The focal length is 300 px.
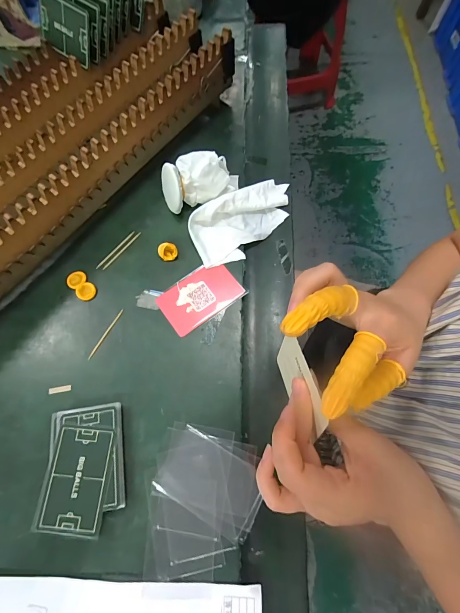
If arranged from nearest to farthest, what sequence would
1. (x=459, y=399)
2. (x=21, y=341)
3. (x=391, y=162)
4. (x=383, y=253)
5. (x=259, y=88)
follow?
(x=459, y=399), (x=21, y=341), (x=259, y=88), (x=383, y=253), (x=391, y=162)

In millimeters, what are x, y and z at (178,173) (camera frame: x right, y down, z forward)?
(-58, -148, 338)

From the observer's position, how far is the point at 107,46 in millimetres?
362

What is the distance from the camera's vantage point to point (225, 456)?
279 mm

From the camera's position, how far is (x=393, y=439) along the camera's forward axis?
26.2 cm

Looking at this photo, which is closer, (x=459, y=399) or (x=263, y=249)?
(x=459, y=399)

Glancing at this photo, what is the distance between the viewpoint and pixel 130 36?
1.238 ft

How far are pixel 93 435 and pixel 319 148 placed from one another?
1455 millimetres

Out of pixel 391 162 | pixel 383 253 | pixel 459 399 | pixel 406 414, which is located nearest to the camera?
pixel 459 399

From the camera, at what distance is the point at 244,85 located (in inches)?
17.85

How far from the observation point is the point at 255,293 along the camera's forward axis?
0.343m

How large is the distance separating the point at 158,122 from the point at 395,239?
1.131 meters

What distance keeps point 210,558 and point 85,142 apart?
43.9 cm

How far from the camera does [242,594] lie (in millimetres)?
245

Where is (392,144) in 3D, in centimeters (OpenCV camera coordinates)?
(72.7, -72.6, 136.5)

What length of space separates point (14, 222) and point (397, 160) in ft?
4.942

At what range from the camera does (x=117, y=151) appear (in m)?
0.335

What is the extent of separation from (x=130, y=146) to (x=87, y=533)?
0.382m

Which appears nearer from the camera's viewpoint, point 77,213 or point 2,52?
point 77,213

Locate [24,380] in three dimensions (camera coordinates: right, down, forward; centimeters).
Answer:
(-20.9, 7.5, 30.7)

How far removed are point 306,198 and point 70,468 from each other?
1247mm

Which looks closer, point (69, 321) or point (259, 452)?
point (259, 452)

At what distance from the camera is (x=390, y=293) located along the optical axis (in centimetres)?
29.4
